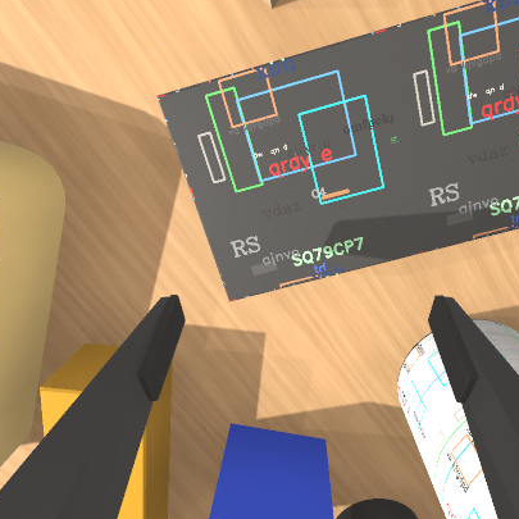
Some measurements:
Can you see if the box located at (x=394, y=140) is left of the fingertips? True or false? false
how far do the fingers have to go forward to get to the box located at (x=394, y=140)
(in millimetres) Number only. 50
